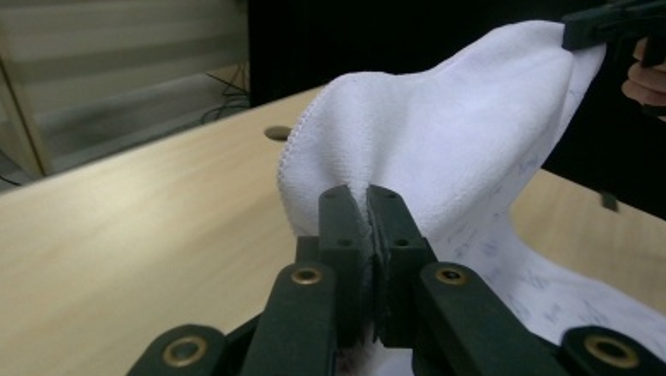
The camera is separated from point (565, 64) by 26 cm.
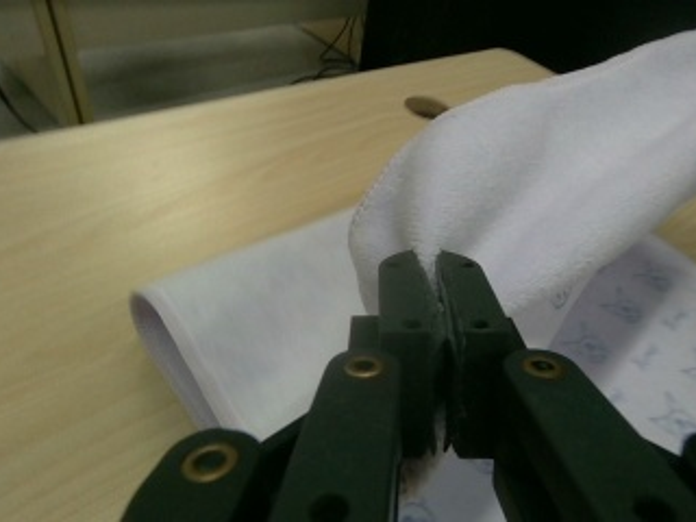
The camera is separated from point (586, 27) by 92 cm.
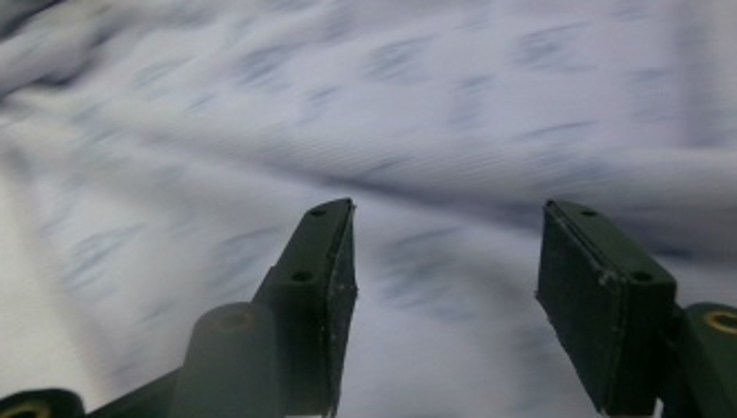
The camera is separated from point (237, 27) by 25 cm.
